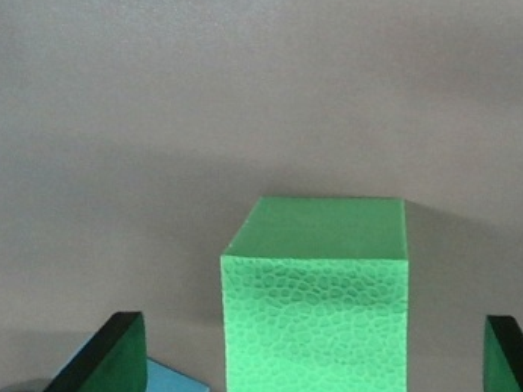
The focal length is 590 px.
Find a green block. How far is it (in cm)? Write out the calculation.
Pixel: (313, 268)
Edges: (223, 310), (406, 312)
Span in pixels = sqrt((406 - 223)**2 + (312 - 310)**2) = 183 px
Real span ~ 5.9 cm
Depth = focal length * real span / span in pixels = 590 * 5.9 / 183 = 19.0 cm
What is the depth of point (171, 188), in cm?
24.9
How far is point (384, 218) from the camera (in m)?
0.221
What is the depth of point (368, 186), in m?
0.243
